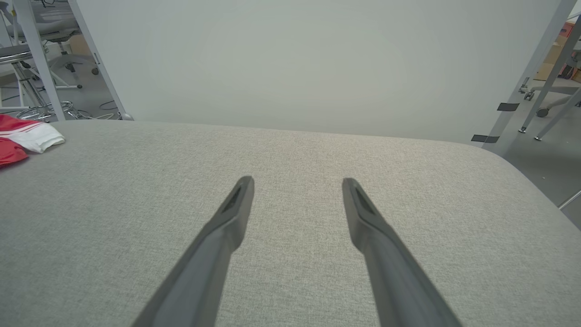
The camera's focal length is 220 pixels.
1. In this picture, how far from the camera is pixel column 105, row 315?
I'd estimate 7.3 inches.
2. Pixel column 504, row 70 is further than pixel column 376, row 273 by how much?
Pixel column 504, row 70 sits 16.7 inches further back.
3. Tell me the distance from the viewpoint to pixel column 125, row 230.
Maybe 9.9 inches.
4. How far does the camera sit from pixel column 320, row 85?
Around 23.8 inches.
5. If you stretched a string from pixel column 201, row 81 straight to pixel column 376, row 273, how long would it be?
Around 28.8 inches.
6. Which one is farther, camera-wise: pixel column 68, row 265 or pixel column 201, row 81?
Pixel column 201, row 81.
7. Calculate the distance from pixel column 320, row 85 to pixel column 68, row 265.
23.2 inches
